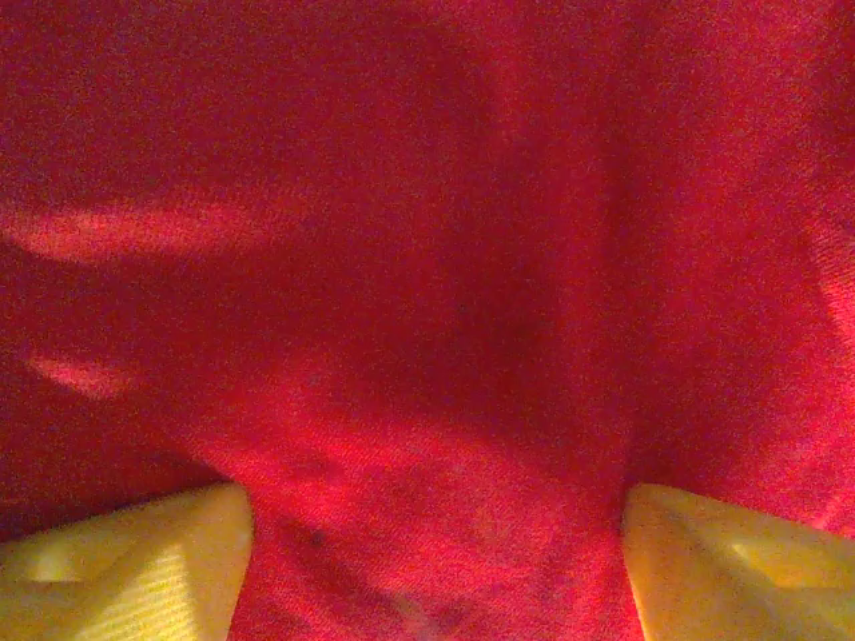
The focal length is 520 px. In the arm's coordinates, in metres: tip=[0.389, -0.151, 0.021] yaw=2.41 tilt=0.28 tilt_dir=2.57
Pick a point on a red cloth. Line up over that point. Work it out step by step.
Red cloth: pixel (441, 273)
Going straight down, the gripper lands at: (434, 510)
Error right in the image ≈ 0.002 m
Error up in the image ≈ 0.044 m
Image right, in the arm's axes = (cos(yaw), sin(yaw)) = (cos(2.41), sin(2.41)) = (-0.744, 0.668)
Image up, in the arm's axes = (-sin(yaw), cos(yaw)) = (-0.668, -0.744)
Move = error right × image right + error up × image up = 0.002 × (-0.744, 0.668) + 0.044 × (-0.668, -0.744) = (-0.031, -0.031) m
Target = tip + move = (0.389, -0.151) + (-0.031, -0.031) = (0.358, -0.182) m
Length of the move = √((-0.031)² + (-0.031)²) = 0.044 m
Lined up before the move (within 0.02 m)? 0.044 ≥ 0.02, so no
